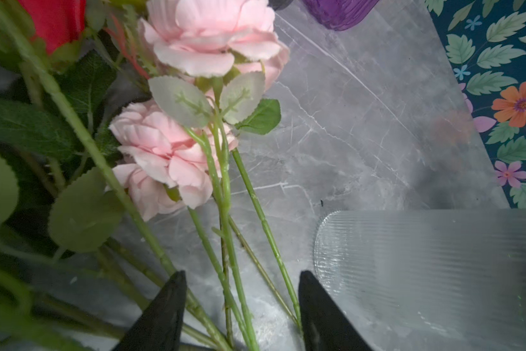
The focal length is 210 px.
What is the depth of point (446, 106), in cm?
43.5
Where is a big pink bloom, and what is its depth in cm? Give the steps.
Position in the image: (210, 20)
Endpoints: (139, 21), (275, 34)
Apparent size = sqrt((275 - 139)^2 + (34 - 21)^2) = 137 px
Physical size: about 6.1 cm
Distance from the camera = focal length * physical size / apparent size = 210 * 6.1 / 137 = 9.4 cm
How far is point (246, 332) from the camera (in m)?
0.130
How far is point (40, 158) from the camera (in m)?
0.118
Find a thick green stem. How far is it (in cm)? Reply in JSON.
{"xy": [270, 237], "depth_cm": 17.4}
